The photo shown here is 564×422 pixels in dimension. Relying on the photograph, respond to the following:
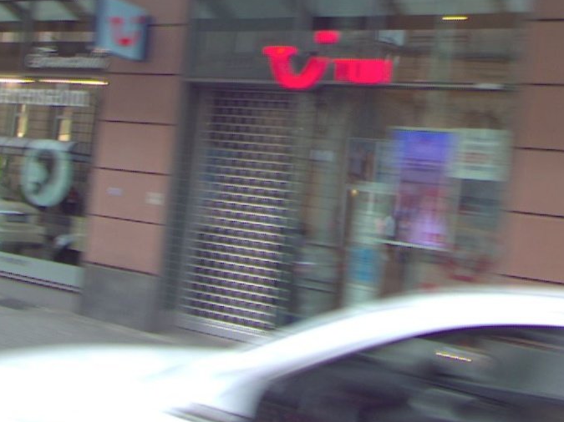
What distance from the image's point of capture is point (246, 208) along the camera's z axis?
9070mm

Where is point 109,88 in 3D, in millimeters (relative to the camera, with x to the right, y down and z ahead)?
(-1806, -1233, 8698)

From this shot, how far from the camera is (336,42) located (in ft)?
23.7

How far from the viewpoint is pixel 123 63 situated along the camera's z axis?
862 cm

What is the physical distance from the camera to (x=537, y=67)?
6.41m

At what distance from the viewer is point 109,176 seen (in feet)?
28.3

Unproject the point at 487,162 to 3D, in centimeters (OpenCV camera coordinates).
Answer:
(166, -38, 664)

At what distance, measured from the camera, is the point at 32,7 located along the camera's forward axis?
943 cm

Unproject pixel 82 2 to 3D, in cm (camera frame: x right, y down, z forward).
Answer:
(-222, -223, 925)

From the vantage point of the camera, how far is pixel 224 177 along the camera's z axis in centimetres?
893

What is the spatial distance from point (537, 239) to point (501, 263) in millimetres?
330

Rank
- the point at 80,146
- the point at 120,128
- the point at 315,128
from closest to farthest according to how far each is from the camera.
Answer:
the point at 120,128 → the point at 80,146 → the point at 315,128

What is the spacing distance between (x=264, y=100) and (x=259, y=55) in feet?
1.81

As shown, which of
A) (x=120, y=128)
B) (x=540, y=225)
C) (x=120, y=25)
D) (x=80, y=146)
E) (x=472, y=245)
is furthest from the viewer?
(x=80, y=146)

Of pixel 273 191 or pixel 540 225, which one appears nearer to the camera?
pixel 540 225

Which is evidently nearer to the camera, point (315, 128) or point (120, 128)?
point (120, 128)

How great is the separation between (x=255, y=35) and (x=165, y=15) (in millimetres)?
1095

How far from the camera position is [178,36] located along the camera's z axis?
8.27 meters

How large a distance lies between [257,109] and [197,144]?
2.52 feet

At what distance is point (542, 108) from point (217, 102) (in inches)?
134

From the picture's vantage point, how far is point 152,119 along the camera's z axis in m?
8.37

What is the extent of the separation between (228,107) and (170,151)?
0.82 meters

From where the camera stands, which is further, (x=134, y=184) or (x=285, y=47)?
(x=134, y=184)
